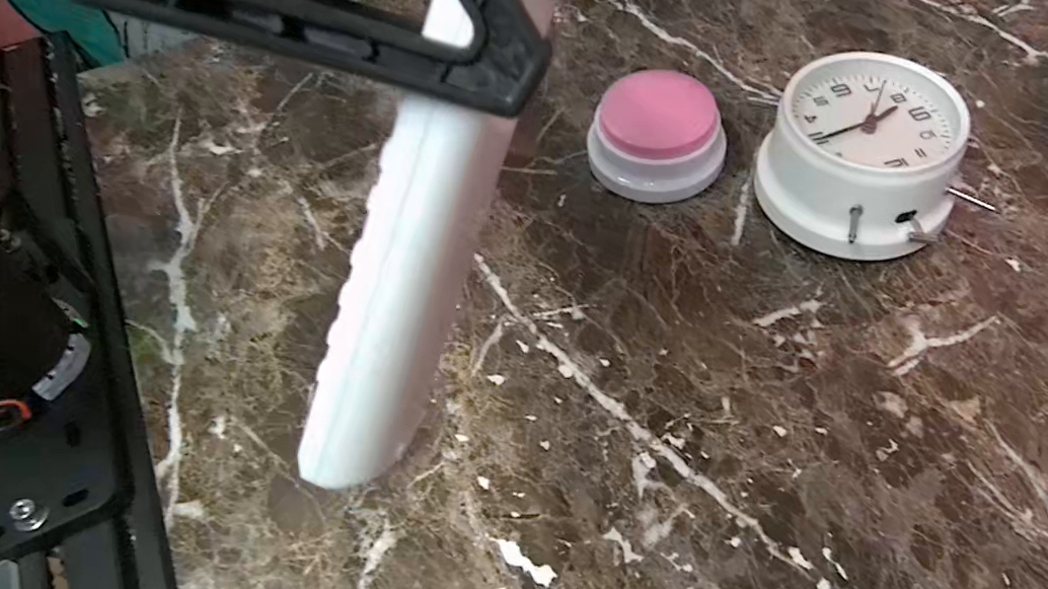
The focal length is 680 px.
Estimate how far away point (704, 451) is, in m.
0.329
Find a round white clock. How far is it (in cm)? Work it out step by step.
Location: (862, 150)
Edges: (837, 256), (884, 55)
Size in pixels = √((884 - 837)² + (256 - 55)²) = 206 px
True size ≈ 12.2 cm
Distance from the camera = focal length × true size / size in pixels = 680 × 12.2 / 206 = 40.3 cm
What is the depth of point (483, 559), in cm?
30.3
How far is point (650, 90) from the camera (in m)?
0.416
